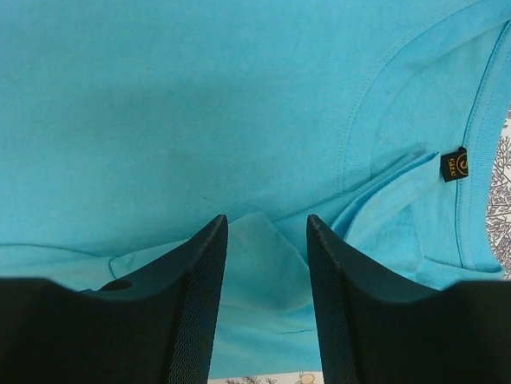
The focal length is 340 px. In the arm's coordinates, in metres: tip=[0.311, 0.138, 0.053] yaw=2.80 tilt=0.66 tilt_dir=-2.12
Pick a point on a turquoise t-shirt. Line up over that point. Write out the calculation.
Turquoise t-shirt: at (166, 99)
Where the gripper would land: (255, 197)
Offset right in the picture ≈ -0.044 m
Offset up in the picture ≈ 0.053 m
Picture right, in the arm's axes = (cos(yaw), sin(yaw)) = (cos(2.80), sin(2.80)) = (-0.942, 0.335)
Picture up, in the arm's axes = (-sin(yaw), cos(yaw)) = (-0.335, -0.942)
Move = offset right × picture right + offset up × picture up = -0.044 × (-0.942, 0.335) + 0.053 × (-0.335, -0.942) = (0.024, -0.065) m
Goal = tip + move = (0.311, 0.138) + (0.024, -0.065) = (0.335, 0.073) m
Distance to move = √(0.024² + (-0.065)²) = 0.069 m
Already lined up (within 0.02 m)? 0.069 ≥ 0.02, so no
